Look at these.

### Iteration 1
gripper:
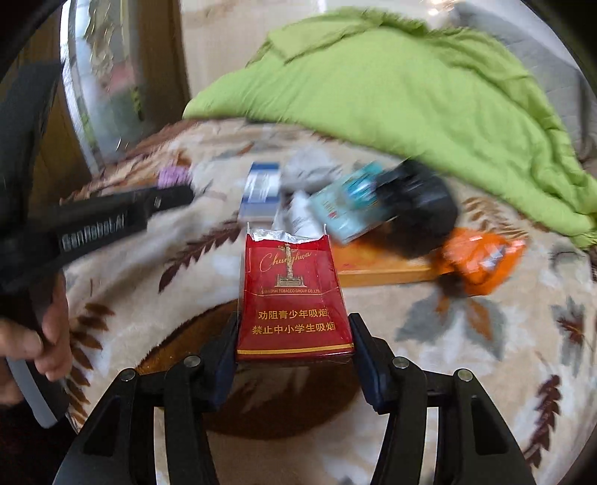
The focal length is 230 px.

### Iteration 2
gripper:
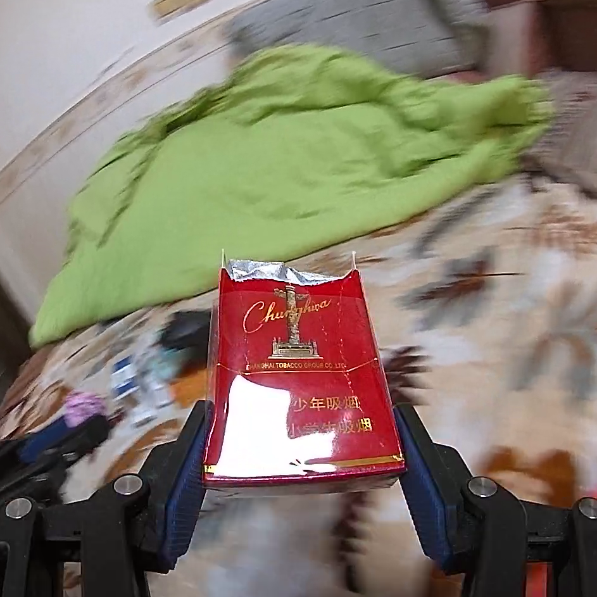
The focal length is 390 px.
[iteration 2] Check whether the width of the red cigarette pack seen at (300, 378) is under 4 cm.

Nope

